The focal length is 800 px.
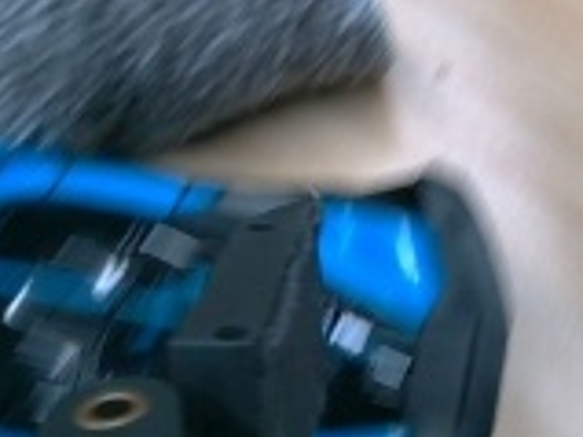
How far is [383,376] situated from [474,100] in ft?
0.250

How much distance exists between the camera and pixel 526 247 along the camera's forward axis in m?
0.164

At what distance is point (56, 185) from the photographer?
164 millimetres

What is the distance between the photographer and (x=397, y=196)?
15.8 centimetres

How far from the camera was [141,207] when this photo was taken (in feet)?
0.522

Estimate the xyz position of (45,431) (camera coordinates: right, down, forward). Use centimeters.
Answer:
(-1.9, 1.7, 6.8)

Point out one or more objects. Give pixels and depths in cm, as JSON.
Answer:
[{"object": "car", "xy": [12, 299], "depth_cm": 15.4}]

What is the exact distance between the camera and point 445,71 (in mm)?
190

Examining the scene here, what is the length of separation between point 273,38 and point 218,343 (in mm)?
120

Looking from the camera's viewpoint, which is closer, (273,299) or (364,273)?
(273,299)

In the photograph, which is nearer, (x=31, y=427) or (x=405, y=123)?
(x=31, y=427)

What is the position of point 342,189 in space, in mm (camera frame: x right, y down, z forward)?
(11, -6, 162)

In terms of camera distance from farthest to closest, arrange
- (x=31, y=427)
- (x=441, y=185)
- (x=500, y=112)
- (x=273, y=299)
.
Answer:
(x=500, y=112), (x=441, y=185), (x=31, y=427), (x=273, y=299)

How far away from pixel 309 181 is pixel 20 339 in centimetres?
6.7

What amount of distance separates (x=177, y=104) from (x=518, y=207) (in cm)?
7.8

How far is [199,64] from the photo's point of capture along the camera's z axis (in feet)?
0.585

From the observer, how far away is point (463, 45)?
7.59 inches

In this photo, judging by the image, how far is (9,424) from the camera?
0.136 meters
